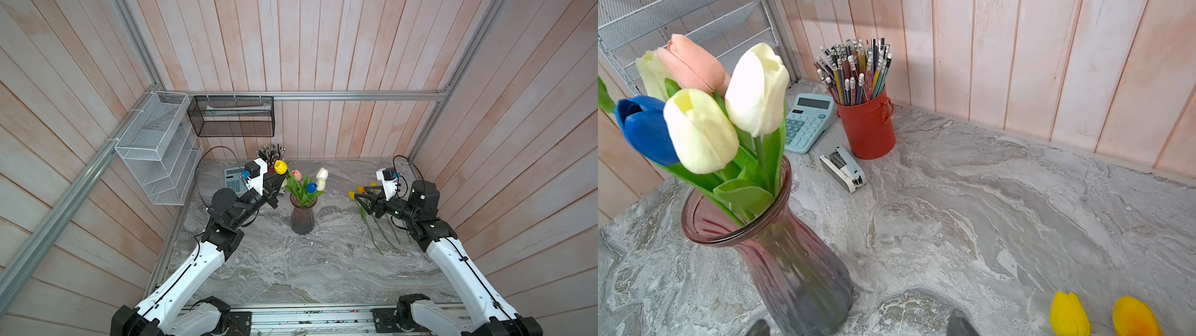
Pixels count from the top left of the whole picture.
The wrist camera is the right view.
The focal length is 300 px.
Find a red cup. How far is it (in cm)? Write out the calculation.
Position in the image: (866, 128)
Endpoints: (845, 133), (891, 121)
Apparent size = √((891 - 845)² + (133 - 121)²) = 48 px
Real size ≈ 8.5 cm
Depth = focal length × real size / apparent size = 300 × 8.5 / 48 = 53.1 cm
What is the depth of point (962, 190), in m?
0.471
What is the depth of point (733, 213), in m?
0.234
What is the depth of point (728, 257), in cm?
49.9
